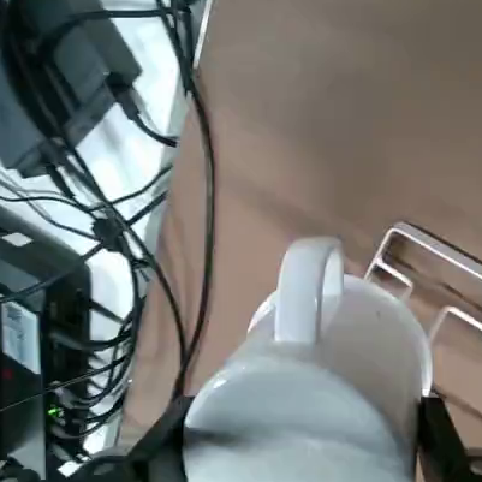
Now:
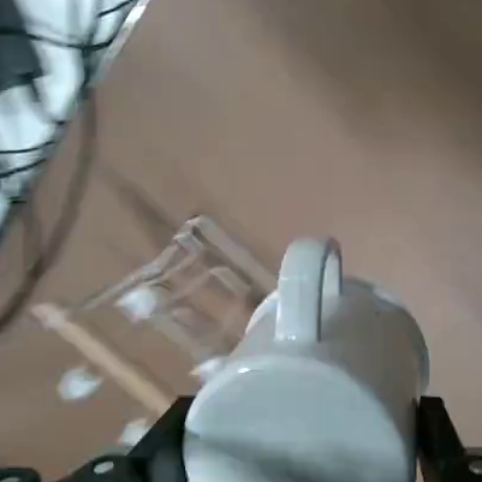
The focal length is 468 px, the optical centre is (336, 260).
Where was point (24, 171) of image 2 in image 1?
[144, 215]
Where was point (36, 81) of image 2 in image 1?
[131, 87]
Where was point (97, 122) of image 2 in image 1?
[216, 115]
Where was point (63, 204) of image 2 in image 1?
[199, 253]
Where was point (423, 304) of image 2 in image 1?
out of view
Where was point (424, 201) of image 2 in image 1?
out of view
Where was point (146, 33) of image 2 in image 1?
out of view
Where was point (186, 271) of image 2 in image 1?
hidden
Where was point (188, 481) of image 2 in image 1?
on the gripper
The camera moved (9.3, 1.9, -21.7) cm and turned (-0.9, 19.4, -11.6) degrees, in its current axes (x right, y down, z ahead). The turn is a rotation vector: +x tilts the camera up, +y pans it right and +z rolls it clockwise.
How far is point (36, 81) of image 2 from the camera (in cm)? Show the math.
Same point in image 1: (131, 87)
Lens distortion: small
Corrected for the turn = (131, 87) rotated by (0.9, -19.4, 11.6) degrees = (-47, -29)
Parallax in y = -29 − 81 = -110 px
Pixels from centre = -29 − 260 = -289 px
Depth = (focal length × move down − pixels from centre × move ahead) / parallax = (468 × 1.9 − (-289) × (-21.7)) / (-110) = (889.2 − 6271.3) / (-110) = -5382.1 / (-110) = 48.9 cm
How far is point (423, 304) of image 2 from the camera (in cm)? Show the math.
Same point in image 1: out of view, so can't triangulate
Depth by eye ≈ 48.9 cm
